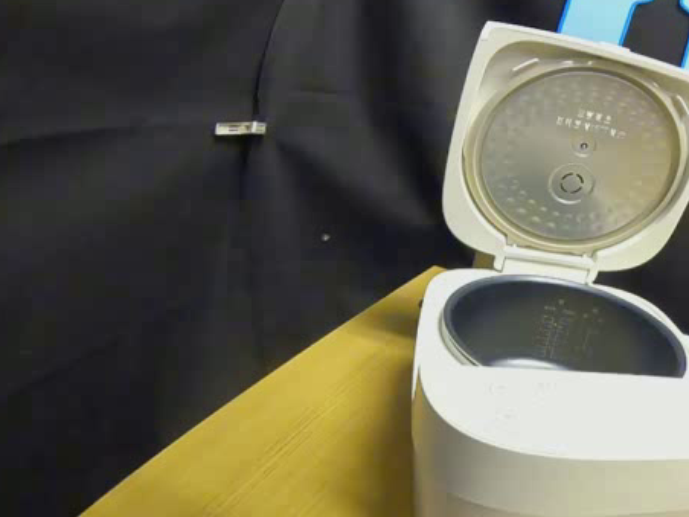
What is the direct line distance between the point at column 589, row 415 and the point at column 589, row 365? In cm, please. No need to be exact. 26 centimetres.
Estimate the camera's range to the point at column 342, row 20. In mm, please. 811 millimetres.
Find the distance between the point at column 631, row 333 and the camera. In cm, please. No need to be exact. 37 centimetres.
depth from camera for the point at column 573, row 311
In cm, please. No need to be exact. 42 centimetres.
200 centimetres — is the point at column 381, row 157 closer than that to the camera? Yes.
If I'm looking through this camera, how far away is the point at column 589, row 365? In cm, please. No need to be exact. 42 centimetres.
